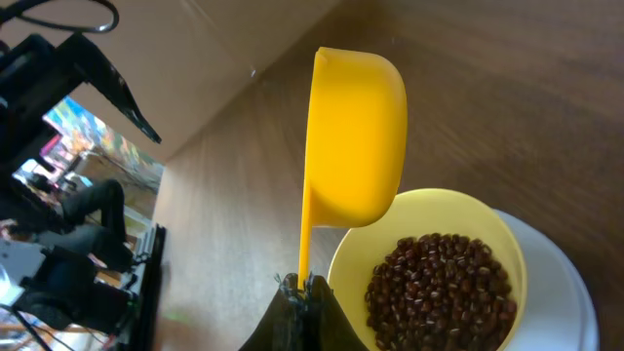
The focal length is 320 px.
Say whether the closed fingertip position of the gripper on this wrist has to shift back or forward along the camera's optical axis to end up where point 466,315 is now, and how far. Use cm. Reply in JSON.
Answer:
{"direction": "forward", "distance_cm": 9.4}

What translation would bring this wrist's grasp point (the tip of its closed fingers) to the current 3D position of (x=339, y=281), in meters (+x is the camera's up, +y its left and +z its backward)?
(-0.040, -0.022, -0.129)

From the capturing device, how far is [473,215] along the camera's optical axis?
199 mm

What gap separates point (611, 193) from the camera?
223 mm

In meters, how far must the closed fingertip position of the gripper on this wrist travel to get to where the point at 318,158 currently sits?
0.04

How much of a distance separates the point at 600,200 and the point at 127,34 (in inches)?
36.09

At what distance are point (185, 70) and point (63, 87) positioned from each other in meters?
0.65

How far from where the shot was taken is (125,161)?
2.36m

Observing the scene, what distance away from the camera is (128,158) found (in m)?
2.36

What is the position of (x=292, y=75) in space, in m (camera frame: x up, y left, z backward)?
(0.229, 0.038, -0.730)

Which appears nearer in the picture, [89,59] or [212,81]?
[89,59]

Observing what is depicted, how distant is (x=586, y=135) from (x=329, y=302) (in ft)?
0.97

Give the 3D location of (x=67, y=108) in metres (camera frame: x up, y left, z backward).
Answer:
(0.435, 1.583, -2.054)

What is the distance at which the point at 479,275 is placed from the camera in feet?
0.65

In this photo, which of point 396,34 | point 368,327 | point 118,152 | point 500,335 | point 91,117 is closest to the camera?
point 500,335

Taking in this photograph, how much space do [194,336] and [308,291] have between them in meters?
0.40

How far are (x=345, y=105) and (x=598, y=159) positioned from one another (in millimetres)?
256

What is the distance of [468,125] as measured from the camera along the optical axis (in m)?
0.34

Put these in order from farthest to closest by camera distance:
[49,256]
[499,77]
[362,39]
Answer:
[362,39] > [49,256] > [499,77]

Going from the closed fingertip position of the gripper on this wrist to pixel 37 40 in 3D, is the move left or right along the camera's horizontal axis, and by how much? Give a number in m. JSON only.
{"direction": "left", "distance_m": 0.188}

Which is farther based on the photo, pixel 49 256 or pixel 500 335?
pixel 49 256

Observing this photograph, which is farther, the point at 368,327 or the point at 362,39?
the point at 362,39

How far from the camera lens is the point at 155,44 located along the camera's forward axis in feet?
2.59

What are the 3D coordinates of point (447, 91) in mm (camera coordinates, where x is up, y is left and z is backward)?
(103, -169, -388)

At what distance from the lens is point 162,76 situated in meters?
0.83

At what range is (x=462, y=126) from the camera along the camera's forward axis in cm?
34.2

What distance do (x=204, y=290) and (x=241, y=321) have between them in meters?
0.11
